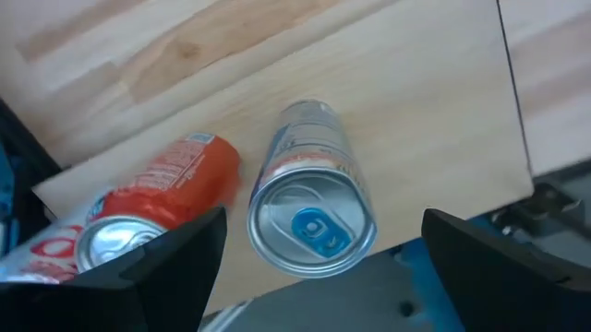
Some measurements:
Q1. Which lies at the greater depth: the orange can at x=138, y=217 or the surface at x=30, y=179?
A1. The surface at x=30, y=179 is more distant.

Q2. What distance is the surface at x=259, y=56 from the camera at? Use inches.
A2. It's about 10.3 inches away.

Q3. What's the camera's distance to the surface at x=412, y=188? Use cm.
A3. Its depth is about 25.9 centimeters.

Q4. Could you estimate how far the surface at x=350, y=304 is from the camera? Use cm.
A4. Around 152.2 centimeters.

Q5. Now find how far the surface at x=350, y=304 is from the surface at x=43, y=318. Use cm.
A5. Roughly 165.8 centimeters.

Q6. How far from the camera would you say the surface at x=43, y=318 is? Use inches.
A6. 1.5 inches or so.

